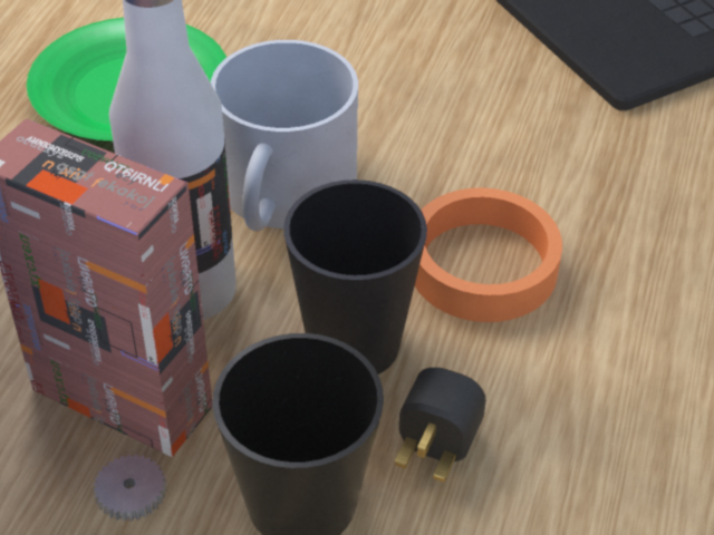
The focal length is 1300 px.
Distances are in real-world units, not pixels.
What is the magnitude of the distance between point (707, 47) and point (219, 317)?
42.6cm

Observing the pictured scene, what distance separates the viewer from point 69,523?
68.0cm

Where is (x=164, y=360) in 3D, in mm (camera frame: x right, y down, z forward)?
(-97, 47, 657)

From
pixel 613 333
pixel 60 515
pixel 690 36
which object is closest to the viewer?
pixel 60 515

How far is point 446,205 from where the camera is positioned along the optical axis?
817 millimetres

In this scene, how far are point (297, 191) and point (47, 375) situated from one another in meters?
0.195

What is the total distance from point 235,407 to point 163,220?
4.27 inches

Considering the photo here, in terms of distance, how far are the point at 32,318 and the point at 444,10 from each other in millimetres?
456

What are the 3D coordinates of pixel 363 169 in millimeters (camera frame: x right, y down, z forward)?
(4, -65, 874)

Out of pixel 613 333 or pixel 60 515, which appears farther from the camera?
pixel 613 333

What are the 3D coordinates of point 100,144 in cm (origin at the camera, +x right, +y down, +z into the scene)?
(-17.4, -8.4, 88.9)

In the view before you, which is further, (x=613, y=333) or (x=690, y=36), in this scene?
(x=690, y=36)

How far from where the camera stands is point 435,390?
688mm

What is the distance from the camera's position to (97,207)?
0.597 meters

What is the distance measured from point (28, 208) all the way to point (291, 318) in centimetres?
20.8

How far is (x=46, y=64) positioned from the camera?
92.6 cm

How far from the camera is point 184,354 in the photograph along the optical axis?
67.6cm

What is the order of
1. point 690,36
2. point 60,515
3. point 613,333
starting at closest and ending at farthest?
point 60,515 → point 613,333 → point 690,36

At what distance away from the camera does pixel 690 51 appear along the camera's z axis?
950 millimetres

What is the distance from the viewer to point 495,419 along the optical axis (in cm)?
72.9

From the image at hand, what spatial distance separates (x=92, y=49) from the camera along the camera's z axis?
0.946 meters

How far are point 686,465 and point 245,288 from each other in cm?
28.0
